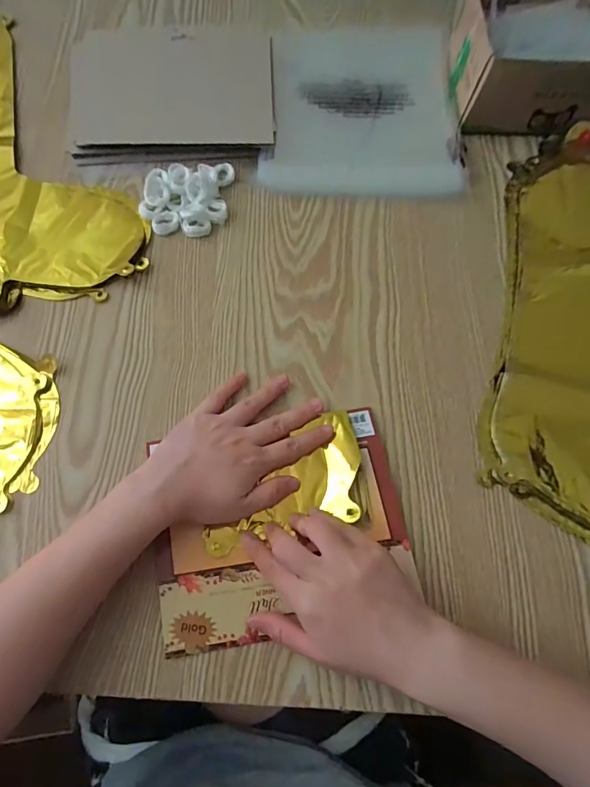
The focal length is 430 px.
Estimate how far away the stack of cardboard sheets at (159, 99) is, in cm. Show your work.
Opposite edges: (69, 93), (273, 88)
Physical size: about 22.5 cm
Size in the image = sqrt((273 - 69)^2 + (93 - 88)^2) = 204 px
Depth = focal length * physical size / size in the image = 430 * 22.5 / 204 = 47.4 cm
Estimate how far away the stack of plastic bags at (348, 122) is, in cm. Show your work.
Opposite edges: (256, 171), (465, 171)
Physical size: about 22.1 cm
Size in the image = 465 - 256 = 209 px
Depth = focal length * physical size / size in the image = 430 * 22.1 / 209 = 45.5 cm
